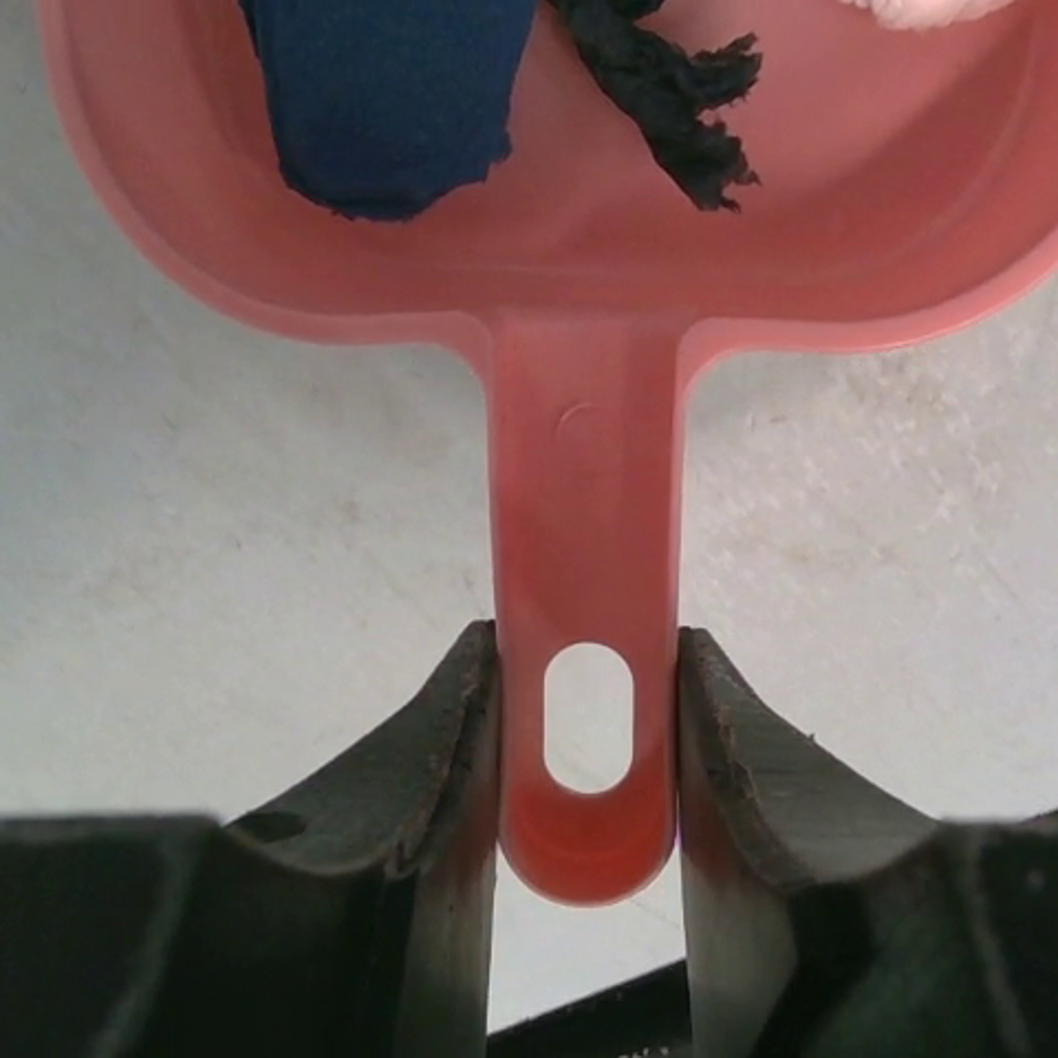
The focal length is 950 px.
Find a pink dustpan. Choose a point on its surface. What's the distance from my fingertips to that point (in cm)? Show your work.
Where the fingertips would meet: at (603, 646), depth ≈ 14.9 cm
Pink dustpan: at (600, 287), depth ≈ 13.5 cm
Ahead = object depth − fingertip depth = 13.5 − 14.9 = -1.4 cm
Right of the fingertips ≈ 0.0 cm
Down from the fingertips ≈ -5.3 cm
Straight-line distance = √(ahead² + right² + down²) = √((-1.4)² + 0.0² + (-5.3)²) = 5.5 cm
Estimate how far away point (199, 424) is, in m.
0.194
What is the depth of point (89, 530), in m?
0.213
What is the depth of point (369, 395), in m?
0.185
